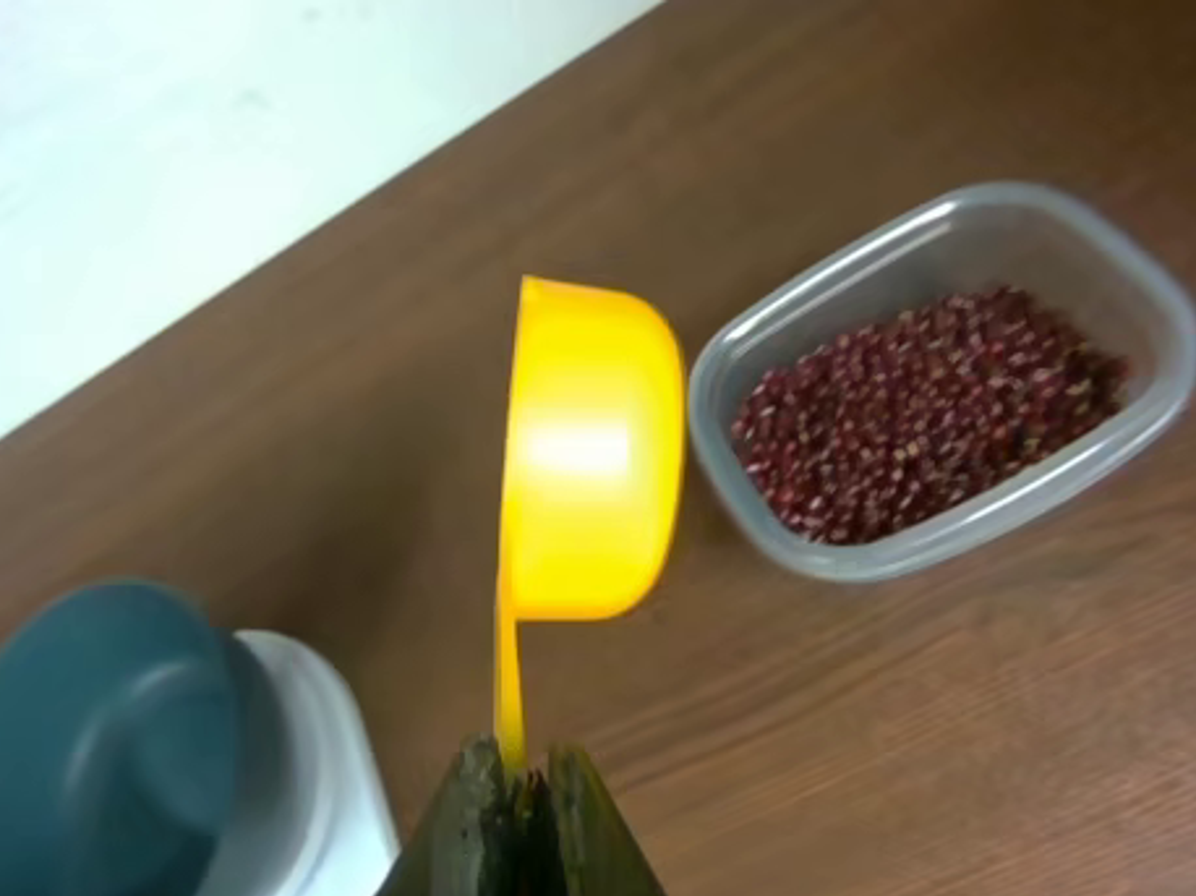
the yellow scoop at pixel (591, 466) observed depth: 12.8cm
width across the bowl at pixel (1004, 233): 16.4cm
